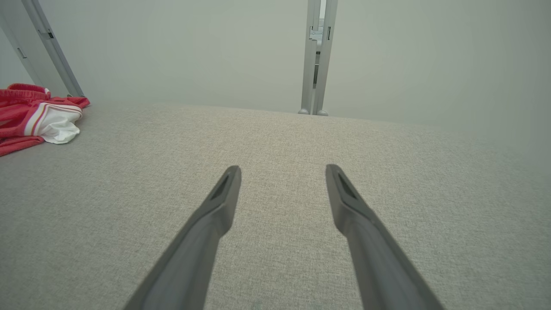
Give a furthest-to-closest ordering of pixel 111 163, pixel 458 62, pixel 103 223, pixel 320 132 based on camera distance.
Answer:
pixel 458 62 > pixel 320 132 > pixel 111 163 > pixel 103 223

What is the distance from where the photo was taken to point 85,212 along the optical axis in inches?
9.43

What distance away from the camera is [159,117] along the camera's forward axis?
0.429 meters

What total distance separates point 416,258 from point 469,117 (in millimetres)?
734

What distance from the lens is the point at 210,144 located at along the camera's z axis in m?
0.343

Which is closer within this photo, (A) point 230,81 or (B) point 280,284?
(B) point 280,284

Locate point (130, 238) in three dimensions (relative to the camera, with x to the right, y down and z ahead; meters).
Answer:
(-0.151, 0.088, 0.216)

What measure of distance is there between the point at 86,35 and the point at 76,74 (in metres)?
0.205

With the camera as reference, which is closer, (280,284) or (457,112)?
(280,284)

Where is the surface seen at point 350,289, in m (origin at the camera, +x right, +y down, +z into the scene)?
(0.065, 0.118, 0.181)

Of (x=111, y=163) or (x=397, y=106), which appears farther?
(x=397, y=106)

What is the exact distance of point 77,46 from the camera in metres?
0.780

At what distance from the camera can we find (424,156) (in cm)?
33.1

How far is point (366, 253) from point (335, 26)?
0.697 meters

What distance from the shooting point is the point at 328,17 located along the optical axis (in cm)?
60.5

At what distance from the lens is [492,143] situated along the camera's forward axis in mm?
380

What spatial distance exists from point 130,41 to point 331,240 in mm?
918

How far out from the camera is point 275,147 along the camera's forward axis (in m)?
0.339

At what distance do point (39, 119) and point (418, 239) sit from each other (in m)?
0.584

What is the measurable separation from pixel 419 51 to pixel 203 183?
70.0cm

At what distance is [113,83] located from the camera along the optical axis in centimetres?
85.4

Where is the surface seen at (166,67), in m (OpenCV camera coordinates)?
(-0.403, -0.319, 0.775)

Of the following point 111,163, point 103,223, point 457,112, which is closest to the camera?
point 103,223
